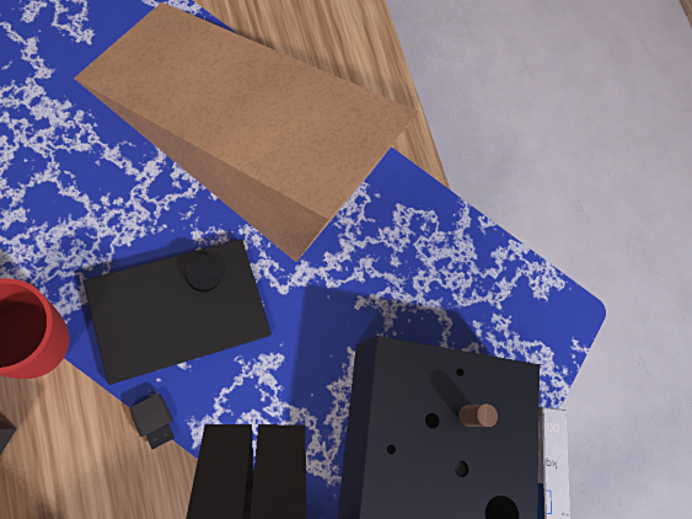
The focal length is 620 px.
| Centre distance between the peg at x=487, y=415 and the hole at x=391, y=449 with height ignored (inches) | 2 |
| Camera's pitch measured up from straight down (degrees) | 21 |
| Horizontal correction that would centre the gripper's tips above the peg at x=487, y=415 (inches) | 6 |
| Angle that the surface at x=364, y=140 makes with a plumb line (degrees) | 65 |
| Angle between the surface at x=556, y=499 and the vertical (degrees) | 90 |
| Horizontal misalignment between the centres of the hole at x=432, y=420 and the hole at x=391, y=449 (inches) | 1 |
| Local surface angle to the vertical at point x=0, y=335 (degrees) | 89 |
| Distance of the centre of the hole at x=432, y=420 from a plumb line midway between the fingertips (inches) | 5 |
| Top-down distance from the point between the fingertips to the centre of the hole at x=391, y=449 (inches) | 4 |
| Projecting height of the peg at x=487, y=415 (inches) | 1 |
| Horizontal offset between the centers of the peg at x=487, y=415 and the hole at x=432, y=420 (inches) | 1 |
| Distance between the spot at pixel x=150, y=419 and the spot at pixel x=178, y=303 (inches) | 3 |
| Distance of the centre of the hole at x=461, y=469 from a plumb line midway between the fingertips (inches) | 5 |
